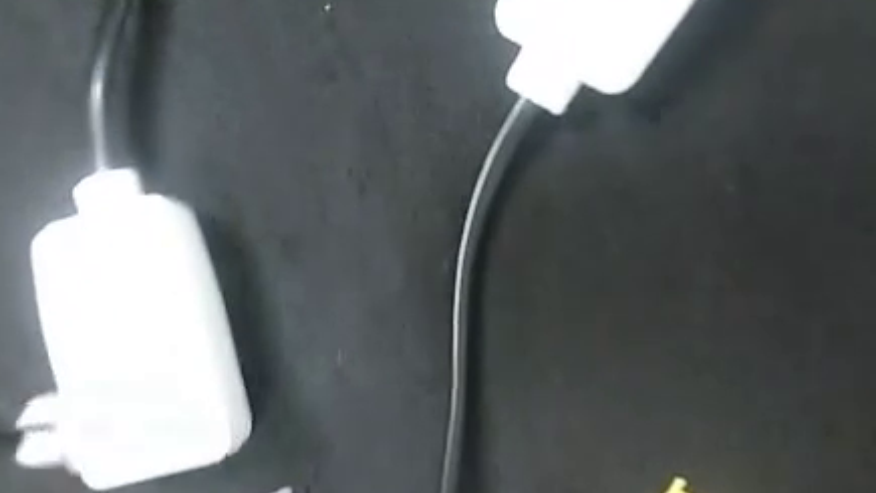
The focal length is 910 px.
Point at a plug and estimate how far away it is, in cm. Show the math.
Position in the image: (150, 403)
Opposite edges: (131, 482), (149, 193)
Size in the image = sqrt((149 - 131)**2 + (482 - 193)**2) = 290 px
True size ~ 5.2 cm
Depth = focal length * true size / size in the image = 910 * 5.2 / 290 = 16.3 cm
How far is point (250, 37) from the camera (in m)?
0.176
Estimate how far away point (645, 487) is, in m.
0.173
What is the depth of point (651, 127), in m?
0.169
